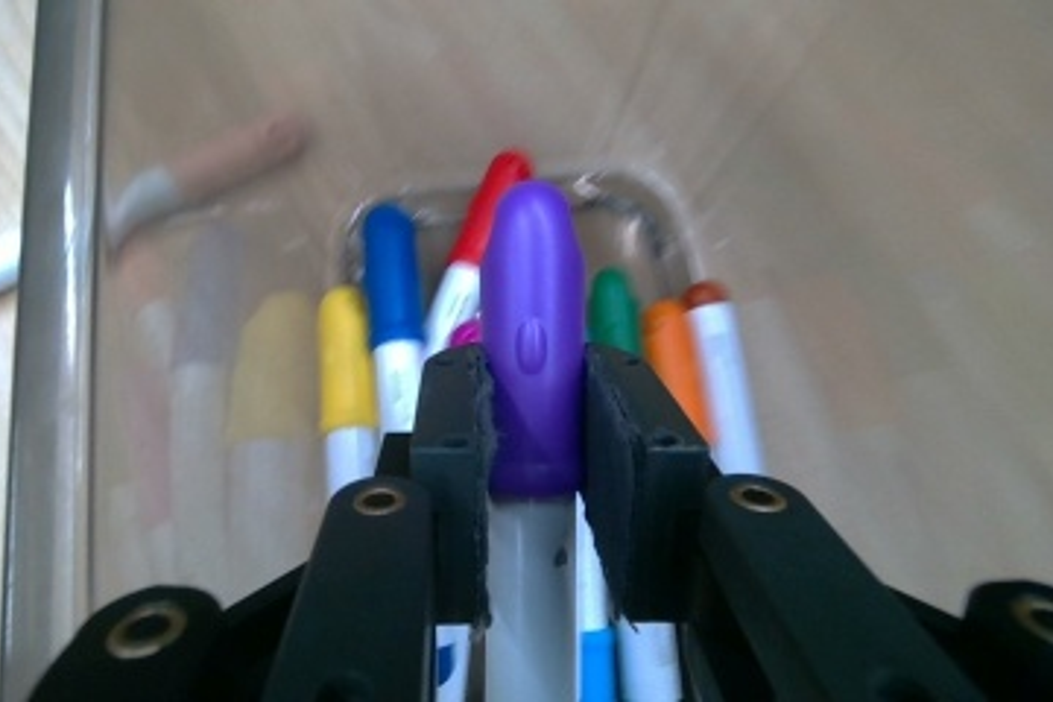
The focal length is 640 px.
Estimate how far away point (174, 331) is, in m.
0.212
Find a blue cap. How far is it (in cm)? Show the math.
Position in the image: (390, 264)
Edge pixels: (363, 277), (415, 272)
Span in the image = √((415 − 363)² + (277 − 272)²) = 52 px
Real span ≈ 1.6 cm
Distance from the camera = focal length × real span / span in the image = 640 × 1.6 / 52 = 19.7 cm
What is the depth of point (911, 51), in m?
0.251
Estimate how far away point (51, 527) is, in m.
0.073
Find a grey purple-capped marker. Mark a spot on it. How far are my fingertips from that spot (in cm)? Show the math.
Where the fingertips would meet: at (528, 388), depth ≈ 11.2 cm
Grey purple-capped marker: at (533, 293), depth ≈ 9.8 cm
Forward = object depth − fingertip depth = 9.8 − 11.2 = -1.4 cm
Right of the fingertips ≈ 0.0 cm
Down from the fingertips ≈ -1.5 cm
Straight-line distance = √(forward² + right² + down²) = √((-1.4)² + 0.0² + (-1.5)²) = 2.1 cm
